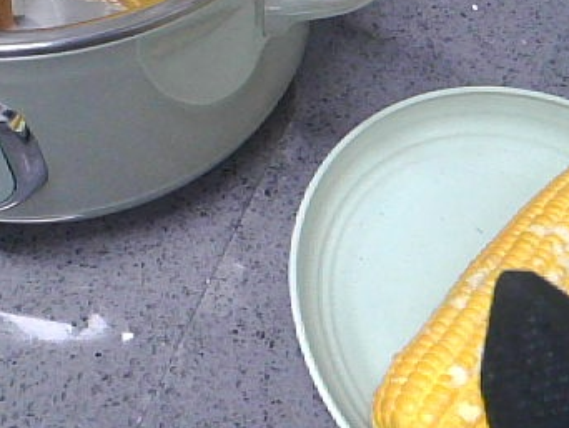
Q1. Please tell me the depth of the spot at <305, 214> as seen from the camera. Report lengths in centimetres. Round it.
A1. 35 cm

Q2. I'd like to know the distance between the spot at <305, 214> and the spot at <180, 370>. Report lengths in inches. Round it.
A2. 3 in

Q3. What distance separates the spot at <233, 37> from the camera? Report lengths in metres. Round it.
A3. 0.28 m

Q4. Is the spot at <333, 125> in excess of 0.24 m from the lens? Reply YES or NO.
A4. YES

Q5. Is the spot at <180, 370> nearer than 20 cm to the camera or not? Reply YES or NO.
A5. NO

